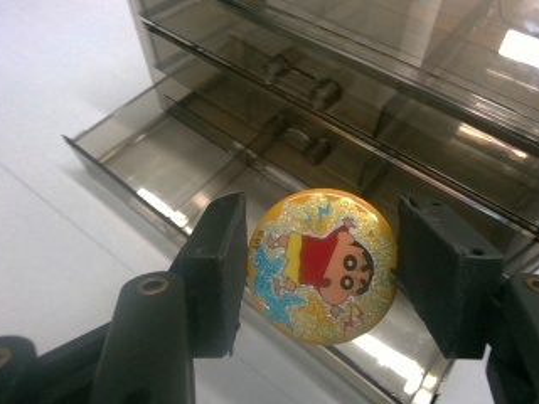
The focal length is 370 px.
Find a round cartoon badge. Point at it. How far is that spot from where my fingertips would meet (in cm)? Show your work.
Where the fingertips would meet: pixel (319, 223), depth ≈ 11.2 cm
Round cartoon badge: pixel (322, 246), depth ≈ 8.7 cm
Forward = object depth − fingertip depth = 8.7 − 11.2 = -2.5 cm
Right of the fingertips ≈ -0.1 cm
Down from the fingertips ≈ 0.4 cm
Straight-line distance = √(forward² + right² + down²) = √((-2.5)² + (-0.1)² + 0.4²) = 2.5 cm
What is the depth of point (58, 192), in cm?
21.8
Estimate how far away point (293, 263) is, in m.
0.087
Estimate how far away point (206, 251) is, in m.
0.073
